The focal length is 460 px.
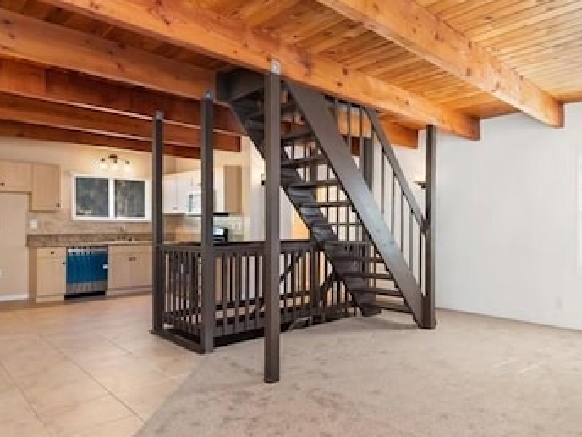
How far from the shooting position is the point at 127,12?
285cm

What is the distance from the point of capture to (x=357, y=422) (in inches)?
108

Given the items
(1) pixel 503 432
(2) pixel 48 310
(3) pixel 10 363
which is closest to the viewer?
(1) pixel 503 432

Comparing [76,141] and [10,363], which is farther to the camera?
[76,141]

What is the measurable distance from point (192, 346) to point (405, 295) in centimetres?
239

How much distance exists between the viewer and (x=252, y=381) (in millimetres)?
3571

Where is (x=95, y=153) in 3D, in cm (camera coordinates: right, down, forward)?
(-338, -114, 867)

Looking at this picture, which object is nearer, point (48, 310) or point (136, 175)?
point (48, 310)

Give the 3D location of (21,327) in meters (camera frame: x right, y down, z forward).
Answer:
(-3.06, 1.27, 5.71)

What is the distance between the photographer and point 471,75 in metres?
3.56

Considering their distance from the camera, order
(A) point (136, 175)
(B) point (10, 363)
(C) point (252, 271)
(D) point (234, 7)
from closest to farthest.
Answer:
(D) point (234, 7) → (B) point (10, 363) → (C) point (252, 271) → (A) point (136, 175)

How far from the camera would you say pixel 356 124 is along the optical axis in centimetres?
604

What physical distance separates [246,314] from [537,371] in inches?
115

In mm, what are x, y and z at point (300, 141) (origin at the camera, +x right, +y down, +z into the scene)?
(124, -779, 4708)

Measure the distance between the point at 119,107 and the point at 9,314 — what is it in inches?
135

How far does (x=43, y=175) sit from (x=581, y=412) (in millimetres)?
7971

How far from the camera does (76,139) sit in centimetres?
759

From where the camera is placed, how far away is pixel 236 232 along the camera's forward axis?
8004 mm

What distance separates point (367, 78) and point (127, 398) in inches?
135

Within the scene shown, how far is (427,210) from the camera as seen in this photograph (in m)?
5.29

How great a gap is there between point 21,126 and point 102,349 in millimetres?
4171

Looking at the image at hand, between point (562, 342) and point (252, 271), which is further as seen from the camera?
point (252, 271)

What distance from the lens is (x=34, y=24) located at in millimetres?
3531
